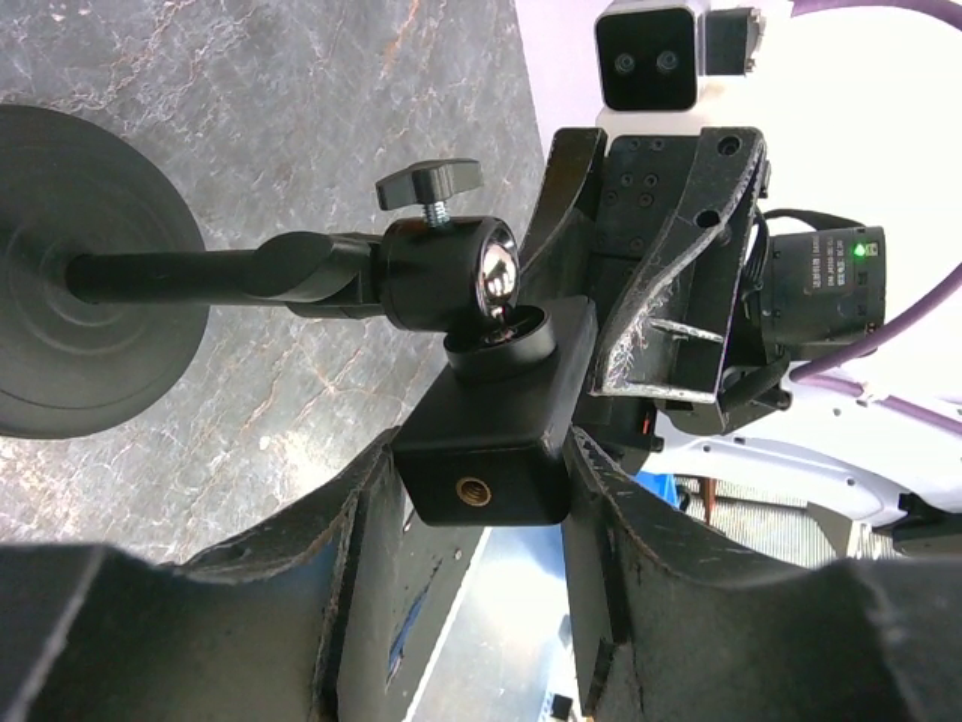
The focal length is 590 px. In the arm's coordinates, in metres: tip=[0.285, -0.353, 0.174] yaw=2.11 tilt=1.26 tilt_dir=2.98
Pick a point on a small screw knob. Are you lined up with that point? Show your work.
Small screw knob: at (426, 184)
Where the gripper would land if lowered vertically: (114, 402)
Offset right in the picture ≈ -0.019 m (measured parallel to the ground, though from here the point appears right of the landing spot)
Offset up in the picture ≈ 0.059 m
Picture right, in the arm's axes = (cos(yaw), sin(yaw)) = (cos(2.11), sin(2.11)) = (-0.513, 0.858)
Picture up, in the arm's axes = (-sin(yaw), cos(yaw)) = (-0.858, -0.513)
Move = offset right × picture right + offset up × picture up = -0.019 × (-0.513, 0.858) + 0.059 × (-0.858, -0.513) = (-0.041, -0.047) m
Goal = tip + move = (0.285, -0.353) + (-0.041, -0.047) = (0.244, -0.400) m
Distance to move = √((-0.041)² + (-0.047)²) = 0.062 m
Lined up (within 0.02 m)? 0.062 ≥ 0.02, so no
